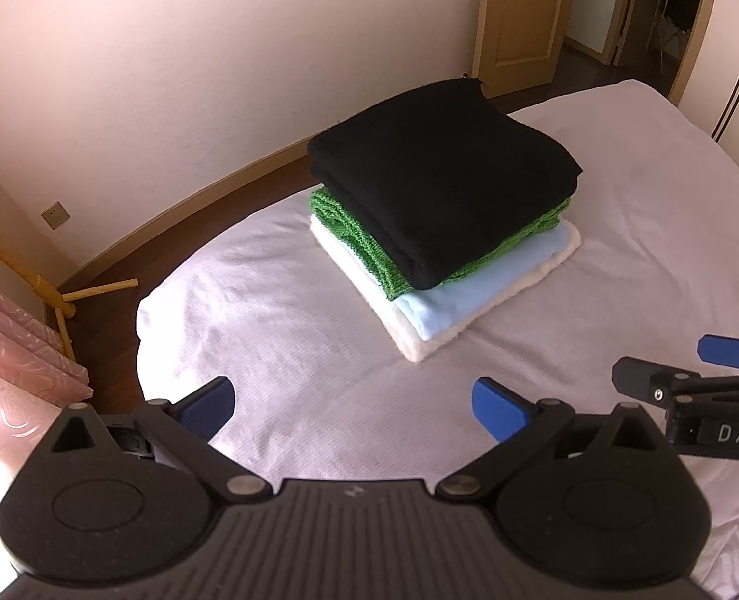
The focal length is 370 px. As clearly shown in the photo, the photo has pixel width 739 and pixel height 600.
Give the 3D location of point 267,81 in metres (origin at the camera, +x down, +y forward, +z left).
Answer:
(-0.733, 1.038, 0.338)

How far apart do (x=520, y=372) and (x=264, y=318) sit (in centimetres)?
30.2

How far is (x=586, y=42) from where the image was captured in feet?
6.942

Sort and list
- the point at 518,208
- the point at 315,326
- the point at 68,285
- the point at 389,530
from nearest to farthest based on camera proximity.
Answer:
the point at 389,530, the point at 518,208, the point at 315,326, the point at 68,285

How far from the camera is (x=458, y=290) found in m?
0.364

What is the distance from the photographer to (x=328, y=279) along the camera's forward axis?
0.428 meters

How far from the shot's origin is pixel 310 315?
0.402 meters

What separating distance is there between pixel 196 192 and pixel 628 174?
1308 mm

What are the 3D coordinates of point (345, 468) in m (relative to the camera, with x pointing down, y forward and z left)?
(0.164, 0.328, 0.022)

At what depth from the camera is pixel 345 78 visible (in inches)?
47.51

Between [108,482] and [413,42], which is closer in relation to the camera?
[108,482]

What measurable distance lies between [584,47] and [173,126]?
3159 mm

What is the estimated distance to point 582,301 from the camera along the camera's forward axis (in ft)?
1.422

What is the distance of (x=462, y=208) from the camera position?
0.313 meters

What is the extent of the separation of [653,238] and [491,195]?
36.3 centimetres

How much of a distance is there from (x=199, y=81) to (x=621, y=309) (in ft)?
3.949

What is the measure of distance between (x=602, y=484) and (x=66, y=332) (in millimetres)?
1261

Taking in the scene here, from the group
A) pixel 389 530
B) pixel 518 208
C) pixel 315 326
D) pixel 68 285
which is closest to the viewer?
pixel 389 530

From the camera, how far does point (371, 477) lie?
32.4 cm

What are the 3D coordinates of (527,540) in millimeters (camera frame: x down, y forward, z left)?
(38, 45, -26)

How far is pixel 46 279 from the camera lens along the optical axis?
96.3 centimetres

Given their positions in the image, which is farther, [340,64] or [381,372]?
[340,64]
